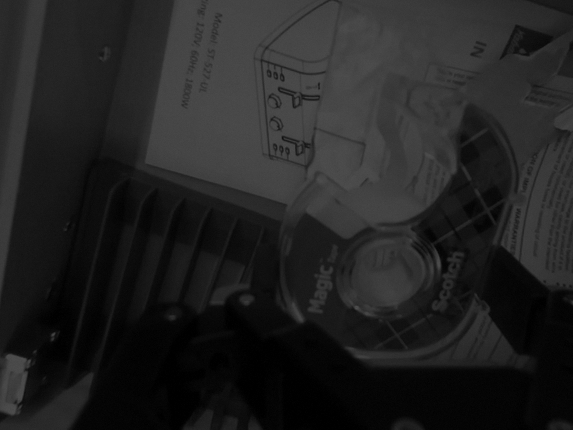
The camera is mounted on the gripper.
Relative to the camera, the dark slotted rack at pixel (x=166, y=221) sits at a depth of 266 millimetres.
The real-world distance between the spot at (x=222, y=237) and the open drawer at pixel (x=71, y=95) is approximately 111 millimetres.
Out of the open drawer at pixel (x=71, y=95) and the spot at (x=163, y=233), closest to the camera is the open drawer at pixel (x=71, y=95).
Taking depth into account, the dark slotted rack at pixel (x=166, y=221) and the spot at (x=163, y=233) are 8 millimetres apart.
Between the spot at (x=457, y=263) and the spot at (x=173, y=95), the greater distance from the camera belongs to the spot at (x=173, y=95).
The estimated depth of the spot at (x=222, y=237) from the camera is 268 millimetres.
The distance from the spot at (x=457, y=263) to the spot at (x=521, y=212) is 127 millimetres.
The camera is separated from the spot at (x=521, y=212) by 256 millimetres.
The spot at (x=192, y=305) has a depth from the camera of 290 millimetres.
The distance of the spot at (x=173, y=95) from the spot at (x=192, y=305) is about 134 millimetres.
